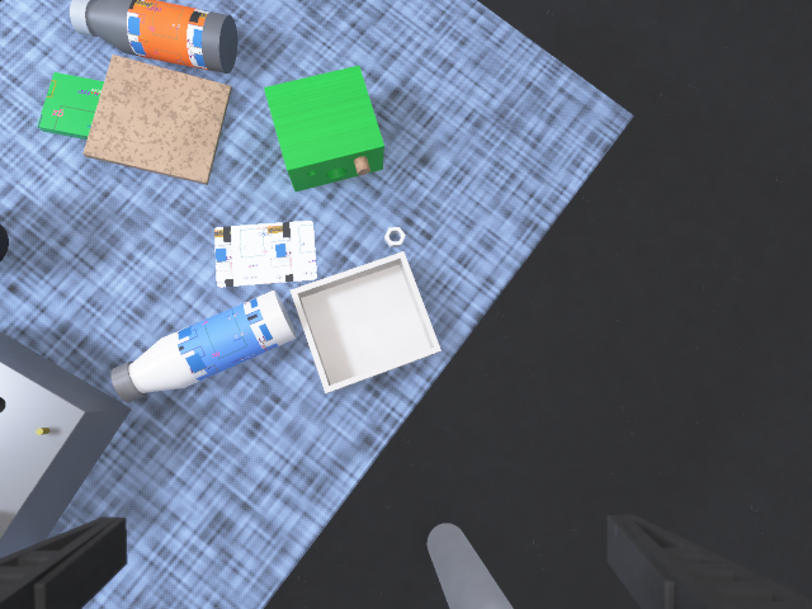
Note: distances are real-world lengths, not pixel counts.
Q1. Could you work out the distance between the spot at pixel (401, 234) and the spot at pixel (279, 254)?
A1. 4.3 inches

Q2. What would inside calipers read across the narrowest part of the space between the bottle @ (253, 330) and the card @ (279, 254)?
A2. 0.7 inches

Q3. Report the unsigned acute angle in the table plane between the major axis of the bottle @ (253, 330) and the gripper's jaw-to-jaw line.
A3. 24 deg

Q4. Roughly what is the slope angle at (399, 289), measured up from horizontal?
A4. 1 deg

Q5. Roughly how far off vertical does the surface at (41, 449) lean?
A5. 90 deg

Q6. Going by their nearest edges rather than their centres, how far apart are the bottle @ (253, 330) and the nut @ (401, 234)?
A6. 4.1 inches

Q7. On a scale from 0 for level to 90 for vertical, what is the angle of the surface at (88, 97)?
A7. 0 deg

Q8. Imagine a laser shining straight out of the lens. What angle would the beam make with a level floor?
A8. 80 deg

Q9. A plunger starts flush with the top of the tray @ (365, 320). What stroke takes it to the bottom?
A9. 0.9 inches

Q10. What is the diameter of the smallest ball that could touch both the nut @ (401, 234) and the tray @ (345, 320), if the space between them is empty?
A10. 0.4 inches

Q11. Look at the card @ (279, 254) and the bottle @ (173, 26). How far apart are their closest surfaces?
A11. 5.4 inches

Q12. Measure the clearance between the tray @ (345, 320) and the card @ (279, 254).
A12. 0.3 inches

